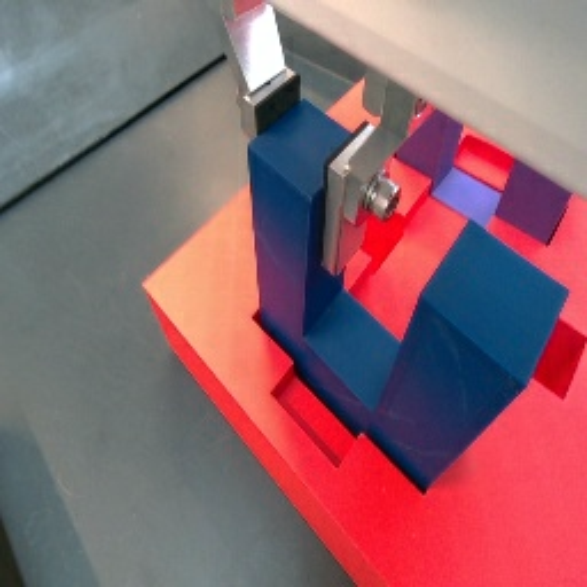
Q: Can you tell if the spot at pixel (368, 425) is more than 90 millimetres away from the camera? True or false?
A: True
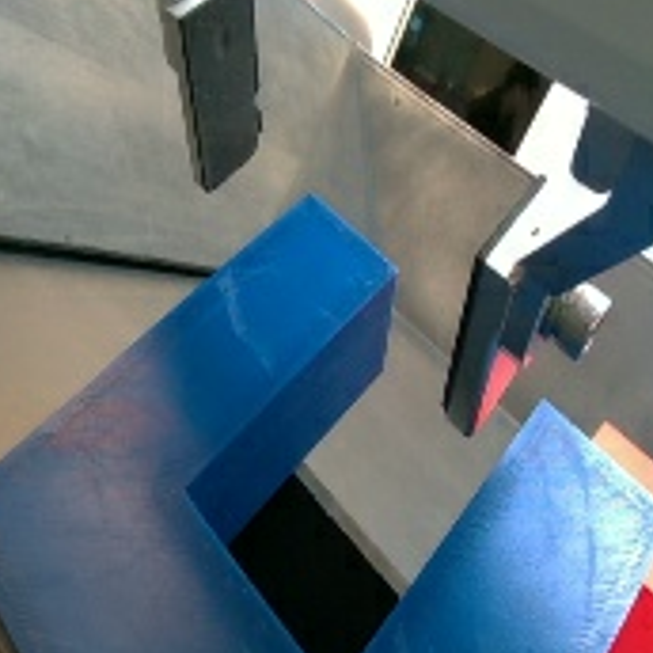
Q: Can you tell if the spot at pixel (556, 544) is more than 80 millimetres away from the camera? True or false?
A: True
